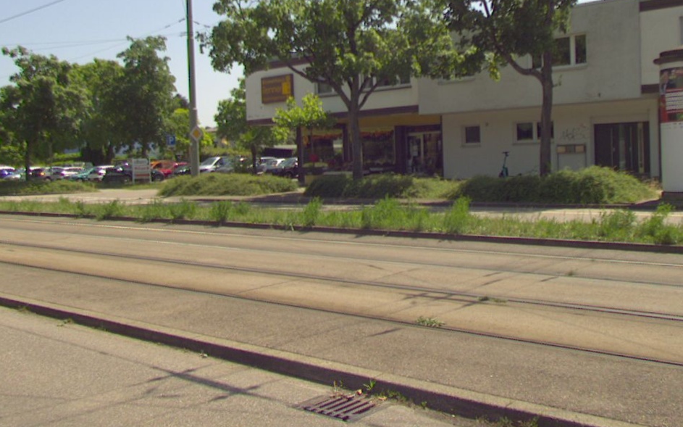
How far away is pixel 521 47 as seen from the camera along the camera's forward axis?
71.6ft

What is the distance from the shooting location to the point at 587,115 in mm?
30228

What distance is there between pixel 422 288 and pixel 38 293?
15.3 ft

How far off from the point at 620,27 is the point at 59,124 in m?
33.7

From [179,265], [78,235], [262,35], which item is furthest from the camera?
[262,35]

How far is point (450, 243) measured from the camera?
1212cm

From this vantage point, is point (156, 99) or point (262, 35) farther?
point (156, 99)

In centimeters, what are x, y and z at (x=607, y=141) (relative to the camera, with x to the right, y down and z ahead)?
(1116, -294, 3031)

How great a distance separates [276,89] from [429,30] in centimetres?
1269

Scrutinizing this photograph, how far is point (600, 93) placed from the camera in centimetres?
2781

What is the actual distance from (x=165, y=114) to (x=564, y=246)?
4140 cm

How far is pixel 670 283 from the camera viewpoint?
803cm

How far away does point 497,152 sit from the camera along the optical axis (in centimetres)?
3313

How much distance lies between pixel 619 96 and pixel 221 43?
49.5 ft

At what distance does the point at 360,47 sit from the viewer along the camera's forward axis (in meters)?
28.8

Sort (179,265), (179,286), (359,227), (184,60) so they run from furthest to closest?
1. (184,60)
2. (359,227)
3. (179,265)
4. (179,286)

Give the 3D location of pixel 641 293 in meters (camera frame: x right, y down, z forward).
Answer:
(3.06, 0.79, 7.45)

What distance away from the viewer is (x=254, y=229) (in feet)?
51.3

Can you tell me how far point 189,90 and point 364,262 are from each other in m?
25.2

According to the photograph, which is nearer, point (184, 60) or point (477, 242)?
point (477, 242)

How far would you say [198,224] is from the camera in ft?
55.3

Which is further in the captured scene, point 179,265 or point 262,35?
point 262,35

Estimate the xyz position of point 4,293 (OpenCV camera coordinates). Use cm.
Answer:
(-416, 96, 896)
